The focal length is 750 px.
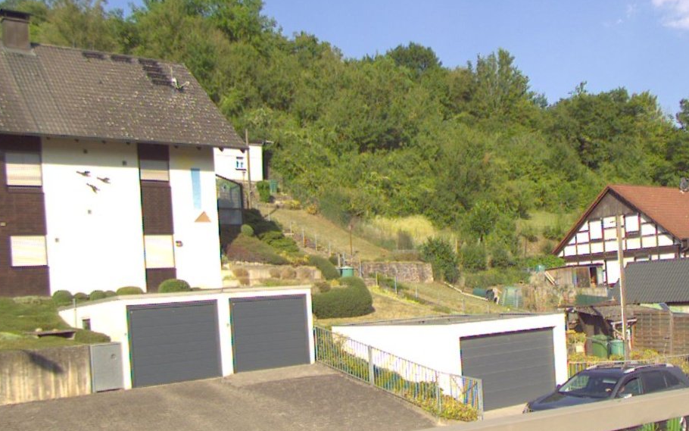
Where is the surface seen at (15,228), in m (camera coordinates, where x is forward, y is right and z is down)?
(26.74, -11.37, 0.49)

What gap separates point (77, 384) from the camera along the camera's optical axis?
1902 cm

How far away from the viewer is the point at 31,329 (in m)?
22.9

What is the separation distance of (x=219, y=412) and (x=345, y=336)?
618 cm

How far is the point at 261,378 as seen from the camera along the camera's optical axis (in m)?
20.9

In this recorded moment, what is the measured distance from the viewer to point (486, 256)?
4542 cm

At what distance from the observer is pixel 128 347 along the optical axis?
19880 millimetres

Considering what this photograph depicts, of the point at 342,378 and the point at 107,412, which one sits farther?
the point at 342,378

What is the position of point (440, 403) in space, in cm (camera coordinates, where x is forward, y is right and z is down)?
(1875, 245, 461)

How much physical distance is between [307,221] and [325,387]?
31.1 meters

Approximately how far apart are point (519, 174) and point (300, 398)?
60752 millimetres

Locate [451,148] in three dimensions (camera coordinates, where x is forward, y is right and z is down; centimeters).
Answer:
(6566, 935, -553)

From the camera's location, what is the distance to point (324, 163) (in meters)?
59.6

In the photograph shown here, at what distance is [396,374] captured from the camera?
852 inches

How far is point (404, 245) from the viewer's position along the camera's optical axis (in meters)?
46.1

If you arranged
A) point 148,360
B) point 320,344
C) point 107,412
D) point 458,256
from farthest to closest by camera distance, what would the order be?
point 458,256
point 320,344
point 148,360
point 107,412

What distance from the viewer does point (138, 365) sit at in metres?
20.0

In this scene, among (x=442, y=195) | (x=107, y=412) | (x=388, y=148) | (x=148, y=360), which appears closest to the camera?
(x=107, y=412)

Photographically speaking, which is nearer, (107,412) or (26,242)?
(107,412)

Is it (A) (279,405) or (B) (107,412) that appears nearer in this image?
(B) (107,412)

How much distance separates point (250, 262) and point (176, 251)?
333 cm

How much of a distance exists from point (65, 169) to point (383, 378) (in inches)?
565

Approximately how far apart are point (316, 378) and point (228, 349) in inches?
104
